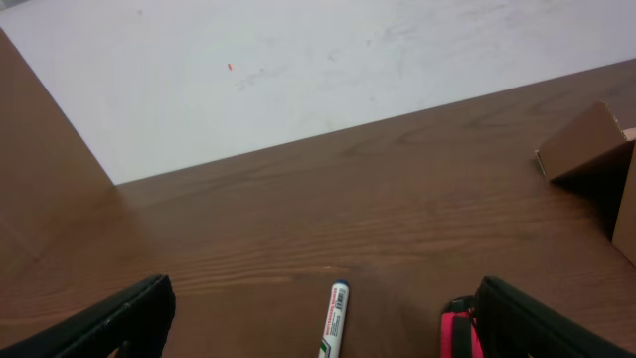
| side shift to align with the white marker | right: 0.012 m |
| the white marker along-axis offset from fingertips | 0.110 m |
